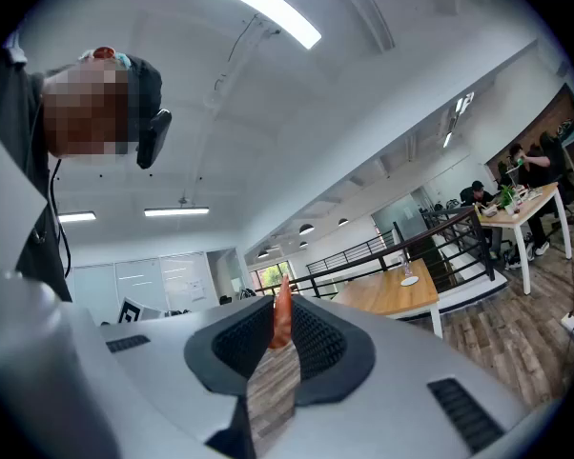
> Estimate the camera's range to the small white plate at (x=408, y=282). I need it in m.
Approximately 0.932 metres.
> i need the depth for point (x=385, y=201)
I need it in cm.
The camera is 595.0 centimetres from point (x=385, y=201).
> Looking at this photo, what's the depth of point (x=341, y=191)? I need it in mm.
About 6024 millimetres.
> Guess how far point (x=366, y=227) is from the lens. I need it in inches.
267.2 inches.
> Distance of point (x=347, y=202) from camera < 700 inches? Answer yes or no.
yes
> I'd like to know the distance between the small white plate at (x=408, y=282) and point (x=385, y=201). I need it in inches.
roughly 253.0 inches
